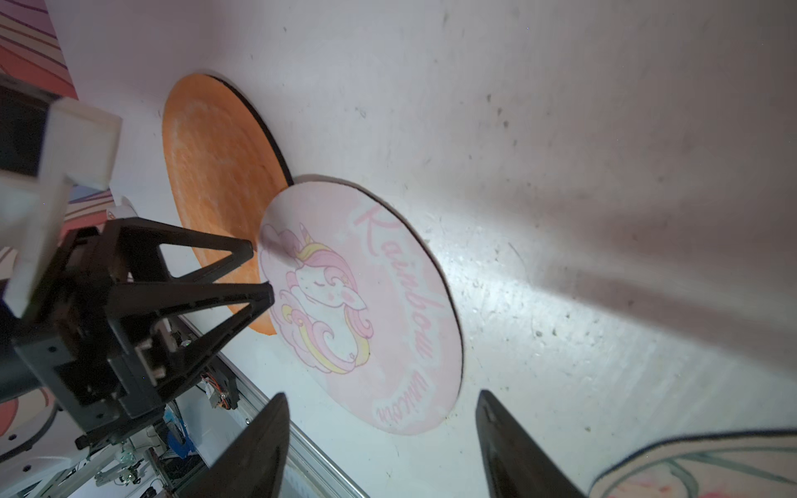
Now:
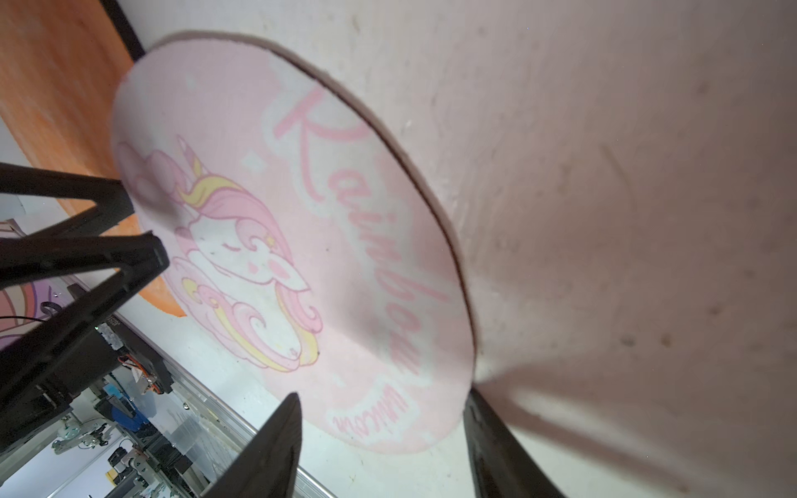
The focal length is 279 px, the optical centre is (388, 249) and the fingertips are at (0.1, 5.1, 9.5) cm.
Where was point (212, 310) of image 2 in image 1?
[297, 328]
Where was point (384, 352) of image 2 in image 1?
[412, 345]
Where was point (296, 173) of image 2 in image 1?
[363, 242]
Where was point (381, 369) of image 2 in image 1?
[410, 358]
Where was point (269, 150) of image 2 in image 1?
[350, 231]
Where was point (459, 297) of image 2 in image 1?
[449, 305]
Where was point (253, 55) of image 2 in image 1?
[348, 190]
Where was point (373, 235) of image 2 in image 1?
[404, 273]
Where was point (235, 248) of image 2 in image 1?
[321, 284]
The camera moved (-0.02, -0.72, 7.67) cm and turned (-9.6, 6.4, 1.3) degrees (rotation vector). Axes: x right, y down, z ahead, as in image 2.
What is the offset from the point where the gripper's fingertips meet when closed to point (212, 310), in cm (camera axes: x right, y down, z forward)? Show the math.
Same point in image 1: (297, 328)
Lens distortion: small
Without the rotation = (297, 328) rotated by (9.6, -6.4, -1.3) degrees = (266, 284)
Disparity in x = 266 − 212 = 54 px
Pixels from centre = 266 − 388 = -122 px
Depth = (focal length × move right − pixels from centre × move ahead) ÷ disparity = (279 × (-0.02) − (-122) × 7.67) ÷ 54 = (-5.58 − (-935.74)) ÷ 54 = 930.16 ÷ 54 = 17.2 cm
Right of the camera ≈ -10.8 cm
Down from the camera ≈ 3.5 cm
Offset = (right, down, depth) − fingertips = (-10.8, 3.5, 17.2) − (0.1, 5.1, 9.5) = (-10.9, -1.6, 7.7) cm
Between the fingers? no
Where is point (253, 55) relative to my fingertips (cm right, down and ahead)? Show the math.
Same point in image 1: (348, 190)
Lens distortion: small
Without the rotation = (348, 190) rotated by (9.6, -6.4, -1.3) degrees = (310, 138)
Disparity in y = 138 − 55 = 83 px
Pixels from centre = 138 − 249 = -111 px
Depth = (focal length × move down − pixels from centre × move ahead) ÷ disparity = (279 × (-0.72) − (-111) × 7.67) ÷ 83 = (-200.88 − (-851.37)) ÷ 83 = 650.49 ÷ 83 = 7.8 cm
Right of the camera ≈ -3.8 cm
Down from the camera ≈ -5.1 cm
Offset = (right, down, depth) − fingertips = (-3.8, -5.1, 7.8) − (0.1, 5.1, 9.5) = (-3.9, -10.2, -1.7) cm
Between the fingers? no
